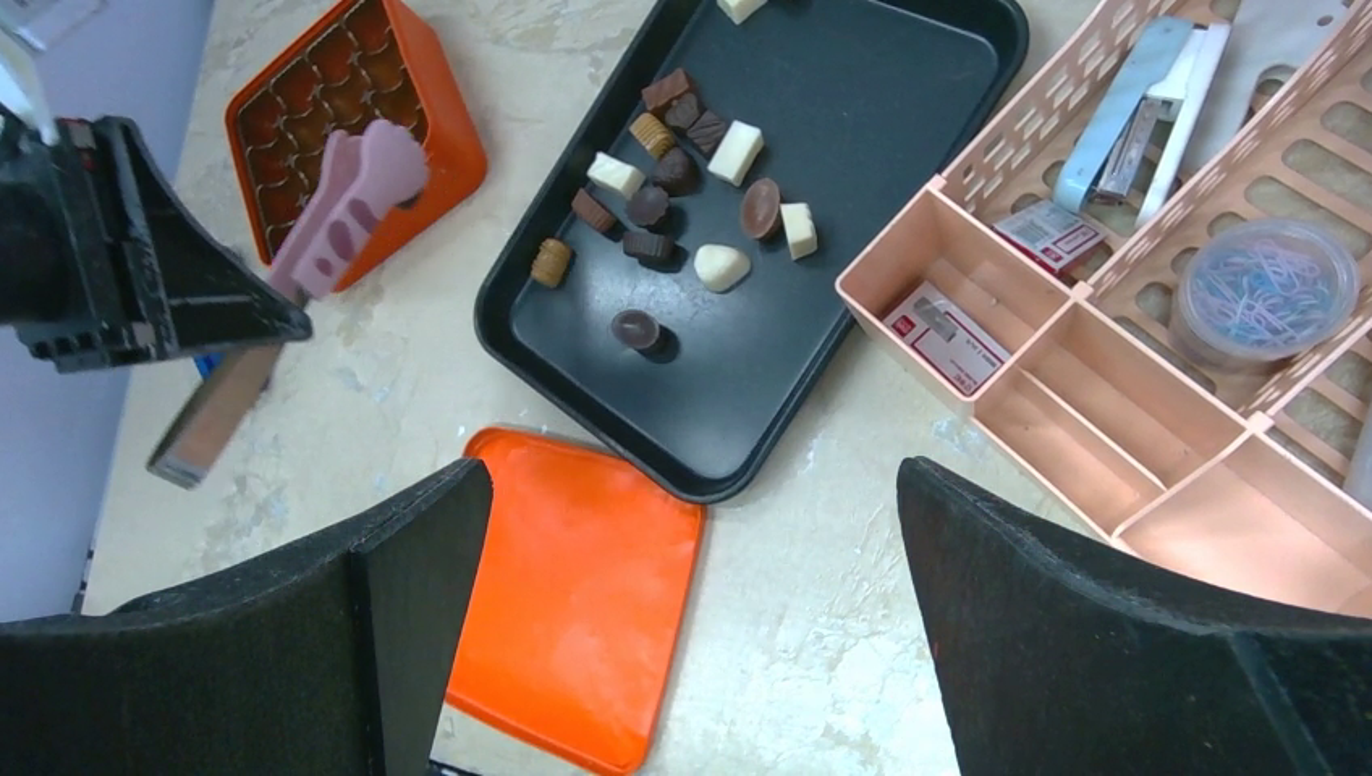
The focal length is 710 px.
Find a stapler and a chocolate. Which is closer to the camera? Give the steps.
Stapler: at (1159, 88), depth ≈ 34.5 cm
Chocolate: at (759, 214), depth ≈ 42.9 cm
Compare the depths: 34.5 < 42.9
Closer: stapler
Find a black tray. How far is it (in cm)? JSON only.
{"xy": [869, 80], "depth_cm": 43.7}
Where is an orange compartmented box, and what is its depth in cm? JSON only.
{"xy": [359, 71], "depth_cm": 55.1}
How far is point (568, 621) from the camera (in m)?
0.449
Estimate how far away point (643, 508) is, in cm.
44.2
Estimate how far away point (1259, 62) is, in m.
0.343
